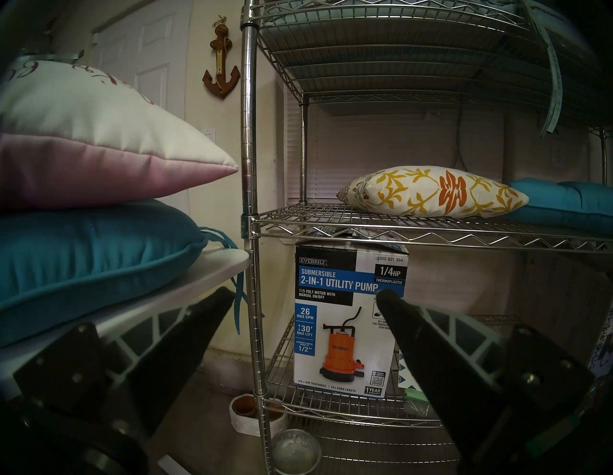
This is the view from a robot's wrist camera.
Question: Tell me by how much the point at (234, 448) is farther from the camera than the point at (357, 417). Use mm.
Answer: Around 382 millimetres, I think.

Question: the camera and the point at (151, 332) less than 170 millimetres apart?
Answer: Yes

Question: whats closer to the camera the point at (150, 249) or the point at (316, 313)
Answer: The point at (150, 249) is nearer.

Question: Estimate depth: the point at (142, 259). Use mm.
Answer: Depth: 183 millimetres.

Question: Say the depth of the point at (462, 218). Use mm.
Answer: Approximately 433 millimetres.

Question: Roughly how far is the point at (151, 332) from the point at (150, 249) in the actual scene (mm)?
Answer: Around 145 millimetres.

